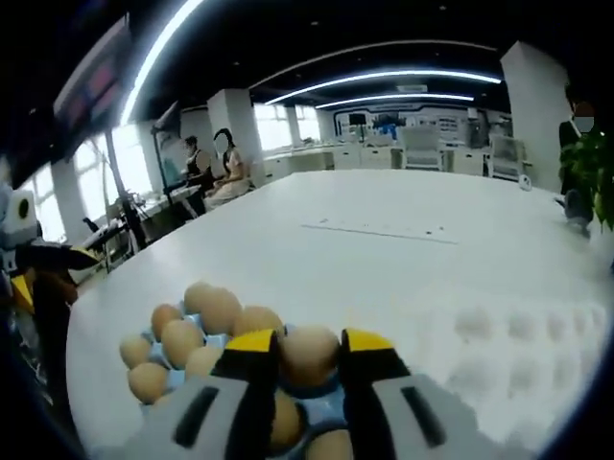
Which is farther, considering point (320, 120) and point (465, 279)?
point (320, 120)

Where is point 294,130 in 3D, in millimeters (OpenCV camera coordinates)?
(-467, -3222, 5459)

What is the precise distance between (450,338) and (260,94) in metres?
5.677

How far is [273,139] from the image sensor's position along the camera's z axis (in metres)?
5.123

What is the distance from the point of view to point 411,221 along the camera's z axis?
1.099 ft

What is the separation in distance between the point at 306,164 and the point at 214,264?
3.067m

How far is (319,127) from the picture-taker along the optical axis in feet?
18.994

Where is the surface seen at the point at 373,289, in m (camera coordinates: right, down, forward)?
(0.070, 0.057, 0.208)

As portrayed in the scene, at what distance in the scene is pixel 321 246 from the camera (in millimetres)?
313

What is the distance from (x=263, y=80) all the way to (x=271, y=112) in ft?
5.369

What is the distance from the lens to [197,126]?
375.3cm

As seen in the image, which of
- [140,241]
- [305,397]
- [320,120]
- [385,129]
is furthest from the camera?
[320,120]

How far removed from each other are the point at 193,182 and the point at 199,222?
71.62 inches

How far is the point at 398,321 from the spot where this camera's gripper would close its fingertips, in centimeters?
8.2

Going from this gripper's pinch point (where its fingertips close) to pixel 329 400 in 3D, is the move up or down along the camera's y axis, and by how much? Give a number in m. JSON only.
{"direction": "down", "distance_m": 0.039}

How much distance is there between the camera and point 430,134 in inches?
66.45

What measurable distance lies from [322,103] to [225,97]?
3.478m

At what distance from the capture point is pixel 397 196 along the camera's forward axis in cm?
46.5

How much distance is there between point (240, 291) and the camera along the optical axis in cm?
24.4

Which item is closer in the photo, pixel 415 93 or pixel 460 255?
pixel 460 255

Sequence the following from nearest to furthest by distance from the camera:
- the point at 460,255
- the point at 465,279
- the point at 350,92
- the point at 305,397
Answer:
1. the point at 305,397
2. the point at 465,279
3. the point at 460,255
4. the point at 350,92

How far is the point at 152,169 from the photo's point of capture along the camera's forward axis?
317.5cm

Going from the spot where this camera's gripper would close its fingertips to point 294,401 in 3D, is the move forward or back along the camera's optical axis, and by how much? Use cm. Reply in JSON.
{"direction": "back", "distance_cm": 3.7}

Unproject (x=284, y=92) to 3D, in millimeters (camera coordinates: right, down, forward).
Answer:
(-669, -3874, 4327)

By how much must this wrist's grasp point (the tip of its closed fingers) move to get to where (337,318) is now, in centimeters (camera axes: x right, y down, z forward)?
(1.5, 2.3, 5.4)

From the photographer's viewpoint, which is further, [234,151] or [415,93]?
[415,93]

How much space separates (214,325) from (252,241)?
0.781 ft
